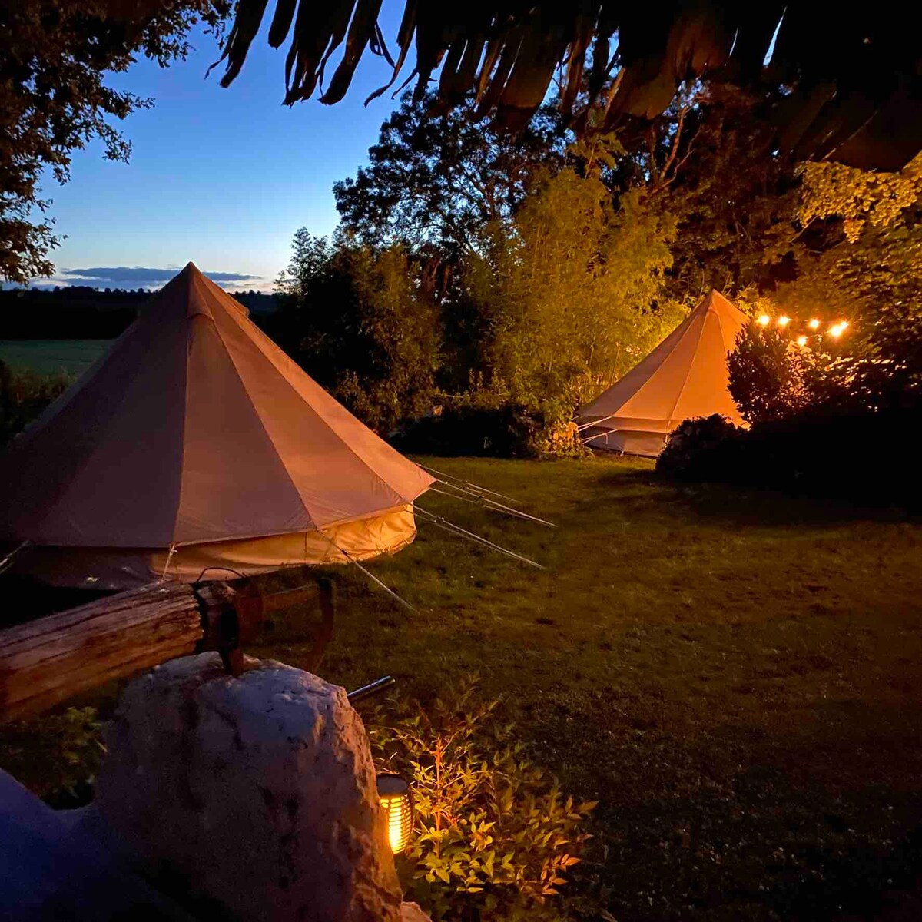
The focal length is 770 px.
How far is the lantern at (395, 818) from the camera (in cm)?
241.8
